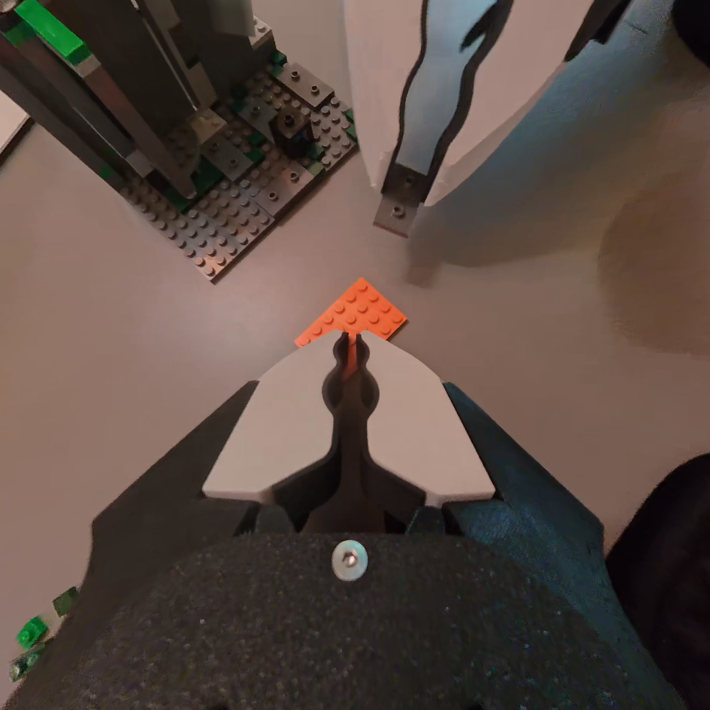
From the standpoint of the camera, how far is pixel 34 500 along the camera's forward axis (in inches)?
5.54

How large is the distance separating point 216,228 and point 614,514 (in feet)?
0.773

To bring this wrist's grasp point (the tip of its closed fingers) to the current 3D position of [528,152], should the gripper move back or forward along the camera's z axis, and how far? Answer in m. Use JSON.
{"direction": "forward", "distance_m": 0.023}

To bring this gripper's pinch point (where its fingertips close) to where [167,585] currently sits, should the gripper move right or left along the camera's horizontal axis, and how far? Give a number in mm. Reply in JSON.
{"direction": "left", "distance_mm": 27}

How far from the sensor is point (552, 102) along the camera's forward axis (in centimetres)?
17.2

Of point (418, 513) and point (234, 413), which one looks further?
point (234, 413)

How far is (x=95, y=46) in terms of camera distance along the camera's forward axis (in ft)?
0.412

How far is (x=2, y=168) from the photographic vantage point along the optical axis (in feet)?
0.590

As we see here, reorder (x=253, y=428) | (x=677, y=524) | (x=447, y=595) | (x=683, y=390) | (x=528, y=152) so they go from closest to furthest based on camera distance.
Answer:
(x=447, y=595) < (x=253, y=428) < (x=677, y=524) < (x=683, y=390) < (x=528, y=152)

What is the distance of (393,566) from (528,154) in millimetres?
208

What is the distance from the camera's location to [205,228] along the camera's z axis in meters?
0.163

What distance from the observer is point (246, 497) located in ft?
0.204

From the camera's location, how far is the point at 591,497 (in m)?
0.131

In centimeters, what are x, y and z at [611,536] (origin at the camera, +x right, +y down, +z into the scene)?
(11.0, 7.7, 12.7)

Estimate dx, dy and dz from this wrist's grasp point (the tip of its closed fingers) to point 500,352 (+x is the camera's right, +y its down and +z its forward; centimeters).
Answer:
(7.2, 0.8, 0.2)

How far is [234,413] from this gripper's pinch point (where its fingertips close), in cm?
7.4

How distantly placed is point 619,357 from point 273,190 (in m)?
0.194

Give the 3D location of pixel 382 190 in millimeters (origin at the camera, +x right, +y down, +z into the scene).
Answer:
(12, -69, 125)

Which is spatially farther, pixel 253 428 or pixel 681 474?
pixel 681 474

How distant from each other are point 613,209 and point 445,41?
0.473 ft

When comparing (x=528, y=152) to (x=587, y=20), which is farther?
(x=528, y=152)

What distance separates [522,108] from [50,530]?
257 mm

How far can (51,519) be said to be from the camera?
0.139 metres

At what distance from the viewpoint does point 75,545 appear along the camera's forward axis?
13.6cm

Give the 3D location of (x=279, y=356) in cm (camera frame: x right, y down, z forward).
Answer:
(-3.8, 0.1, 15.0)

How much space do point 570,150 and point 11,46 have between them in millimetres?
254

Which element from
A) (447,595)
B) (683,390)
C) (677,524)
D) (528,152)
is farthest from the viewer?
(528,152)
